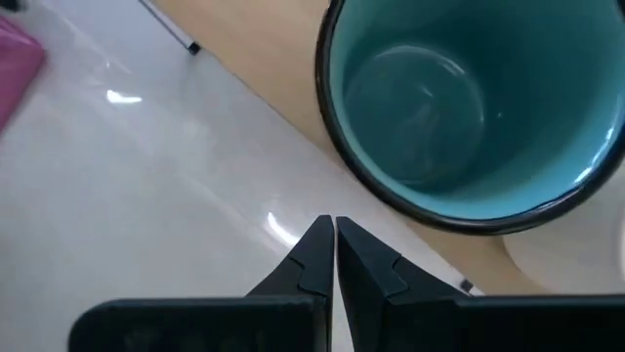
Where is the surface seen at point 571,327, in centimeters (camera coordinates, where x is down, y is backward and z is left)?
(1.7, -3.6, -2.9)

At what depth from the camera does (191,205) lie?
0.355 meters

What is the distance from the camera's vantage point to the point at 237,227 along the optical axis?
0.354 meters

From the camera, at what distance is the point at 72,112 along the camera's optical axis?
360 mm

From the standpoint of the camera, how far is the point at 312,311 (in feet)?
0.112

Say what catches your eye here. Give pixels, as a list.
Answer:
- teal mug (469, 108)

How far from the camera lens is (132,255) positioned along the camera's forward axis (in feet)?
1.164

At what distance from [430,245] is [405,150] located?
0.252ft

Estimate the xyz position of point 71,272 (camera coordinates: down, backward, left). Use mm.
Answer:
(109, -356, 271)

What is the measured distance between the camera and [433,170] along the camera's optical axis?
0.509 feet

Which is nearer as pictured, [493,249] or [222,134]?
[493,249]

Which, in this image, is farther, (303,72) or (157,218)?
(157,218)

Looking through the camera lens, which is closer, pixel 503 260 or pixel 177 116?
pixel 503 260

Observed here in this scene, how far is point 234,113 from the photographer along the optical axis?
0.357 metres

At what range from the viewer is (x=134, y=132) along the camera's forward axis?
358 mm

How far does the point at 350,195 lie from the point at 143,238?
237mm

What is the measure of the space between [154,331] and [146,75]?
389 millimetres

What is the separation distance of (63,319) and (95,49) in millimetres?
308
